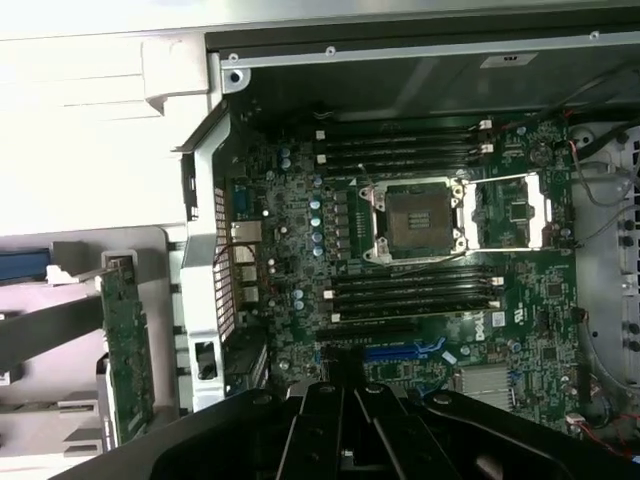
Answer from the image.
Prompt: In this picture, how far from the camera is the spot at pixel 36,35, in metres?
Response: 0.365 m

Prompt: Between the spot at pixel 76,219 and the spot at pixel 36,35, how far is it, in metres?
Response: 0.176 m

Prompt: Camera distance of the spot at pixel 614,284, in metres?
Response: 0.374 m

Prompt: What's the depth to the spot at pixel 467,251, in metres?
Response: 0.350 m

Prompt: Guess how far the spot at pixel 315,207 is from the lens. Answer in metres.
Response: 0.344 m

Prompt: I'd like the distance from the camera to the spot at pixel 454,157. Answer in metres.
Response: 0.349 m

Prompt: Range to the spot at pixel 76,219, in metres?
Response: 0.369 m

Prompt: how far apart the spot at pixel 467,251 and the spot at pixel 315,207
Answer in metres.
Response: 0.141 m

